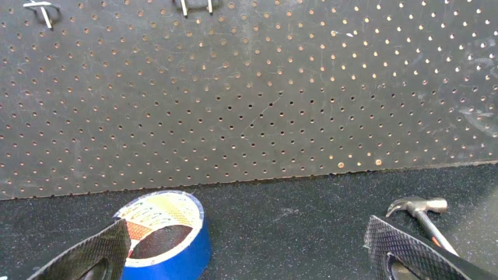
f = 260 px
Seen from the wrist camera, the tape near (163, 233) is offset from the fingertips by 3.9 in left.
The gap between the jaw tips and the hammer near (422, 215) is about 10.1 in.
On the wrist cam picture, the tape near (163, 233) is away from where the fingers aim, vertically, by 6.0 in down.
